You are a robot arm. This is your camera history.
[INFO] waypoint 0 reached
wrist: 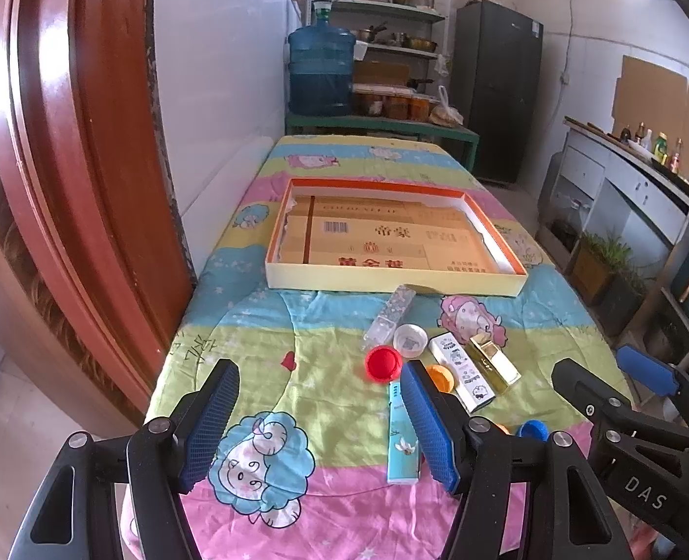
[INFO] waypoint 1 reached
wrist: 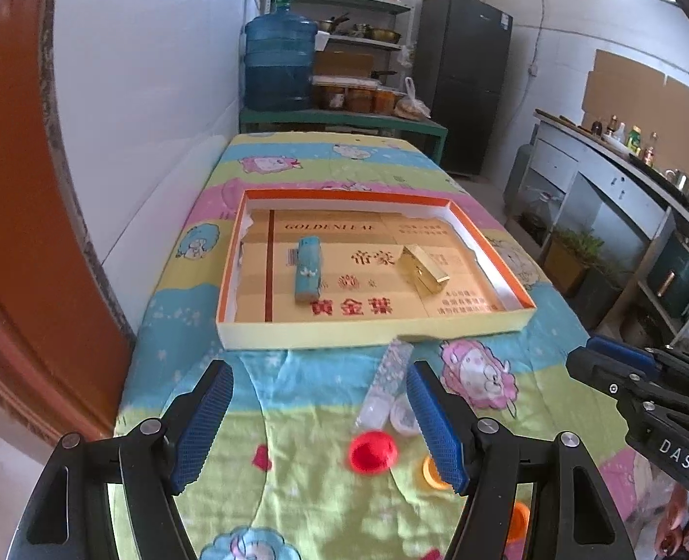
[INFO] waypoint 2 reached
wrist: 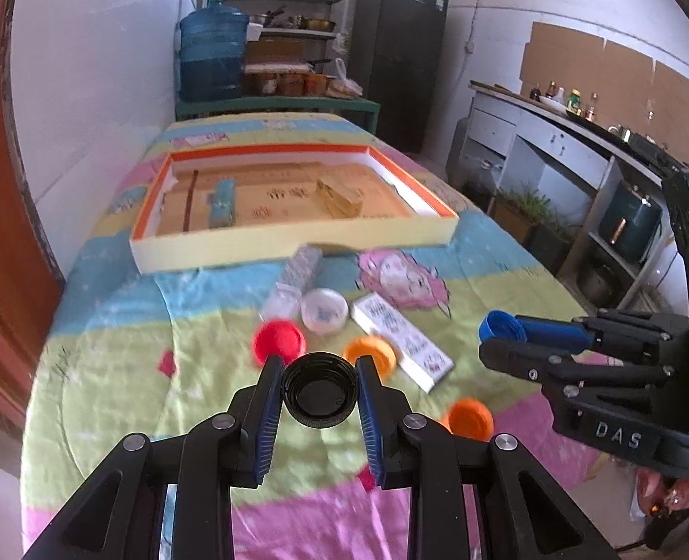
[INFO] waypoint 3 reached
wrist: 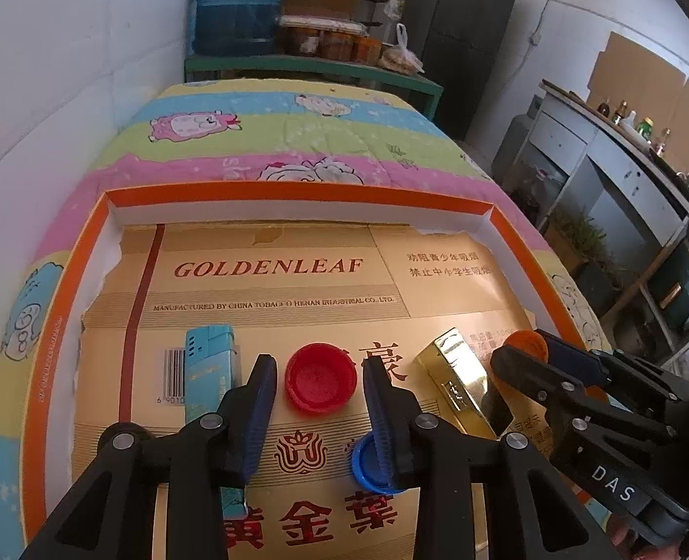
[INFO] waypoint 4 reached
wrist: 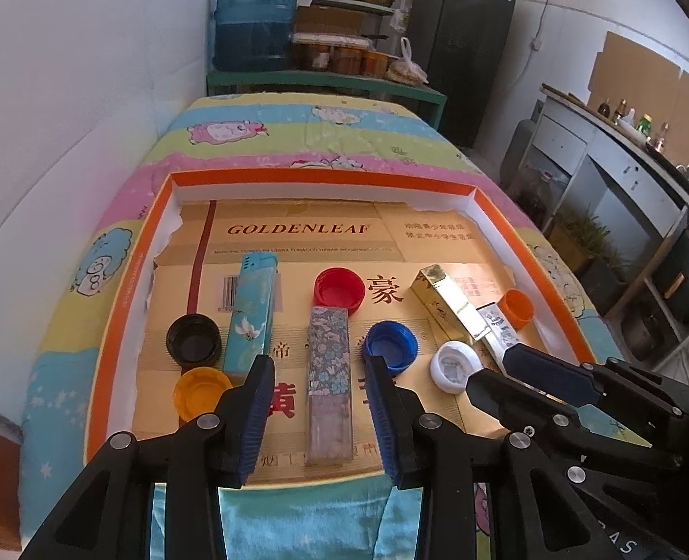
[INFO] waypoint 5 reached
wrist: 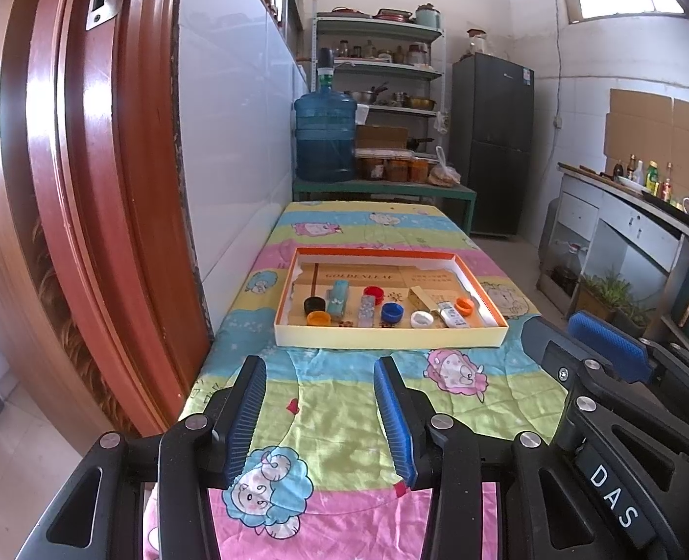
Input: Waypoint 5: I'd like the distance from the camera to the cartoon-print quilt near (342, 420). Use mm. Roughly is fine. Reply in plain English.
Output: Its depth is about 268 millimeters.
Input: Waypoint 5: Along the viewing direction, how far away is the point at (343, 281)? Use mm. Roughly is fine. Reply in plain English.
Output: 460 millimeters or so.
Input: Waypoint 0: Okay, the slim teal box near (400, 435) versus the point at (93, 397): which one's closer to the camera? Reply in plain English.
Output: The slim teal box near (400, 435) is nearer the lens.
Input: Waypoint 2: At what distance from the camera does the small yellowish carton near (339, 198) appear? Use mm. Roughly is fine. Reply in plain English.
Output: That's 316 millimeters.
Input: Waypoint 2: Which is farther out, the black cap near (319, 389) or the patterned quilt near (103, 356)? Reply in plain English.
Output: The patterned quilt is the farther one.
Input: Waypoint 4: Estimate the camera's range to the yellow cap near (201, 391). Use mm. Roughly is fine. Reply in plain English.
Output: It's roughly 129 millimeters from the lens.
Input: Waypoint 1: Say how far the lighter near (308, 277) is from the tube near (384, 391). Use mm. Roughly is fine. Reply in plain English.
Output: That's roughly 130 millimeters.
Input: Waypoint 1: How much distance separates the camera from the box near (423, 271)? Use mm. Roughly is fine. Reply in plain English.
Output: About 311 millimeters from the camera.
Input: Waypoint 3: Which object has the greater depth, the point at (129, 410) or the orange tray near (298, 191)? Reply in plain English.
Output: The orange tray near (298, 191) is deeper.
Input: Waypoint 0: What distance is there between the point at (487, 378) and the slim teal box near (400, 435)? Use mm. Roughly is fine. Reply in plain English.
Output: My estimate is 105 millimeters.
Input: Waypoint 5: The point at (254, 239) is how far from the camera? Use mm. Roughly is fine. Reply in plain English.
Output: Somewhere near 574 millimeters.
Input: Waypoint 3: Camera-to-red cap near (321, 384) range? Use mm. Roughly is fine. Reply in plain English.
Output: Estimated at 126 millimeters.
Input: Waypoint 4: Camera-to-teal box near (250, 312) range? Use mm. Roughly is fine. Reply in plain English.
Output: Roughly 158 millimeters from the viewpoint.
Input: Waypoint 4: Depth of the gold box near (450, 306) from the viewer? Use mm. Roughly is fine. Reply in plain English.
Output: Roughly 182 millimeters.
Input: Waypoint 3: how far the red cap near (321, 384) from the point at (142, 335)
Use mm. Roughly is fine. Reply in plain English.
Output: Just about 90 millimeters.
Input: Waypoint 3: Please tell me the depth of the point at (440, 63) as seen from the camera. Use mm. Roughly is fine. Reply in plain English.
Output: Around 1506 millimeters.
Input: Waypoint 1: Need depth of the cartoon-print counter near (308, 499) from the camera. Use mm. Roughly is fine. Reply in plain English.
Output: 150 millimeters or so.
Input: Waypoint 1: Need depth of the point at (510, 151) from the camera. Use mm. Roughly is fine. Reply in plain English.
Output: That's 1965 millimeters.
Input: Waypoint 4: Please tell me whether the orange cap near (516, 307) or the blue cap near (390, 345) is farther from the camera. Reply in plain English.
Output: I'd go with the orange cap.
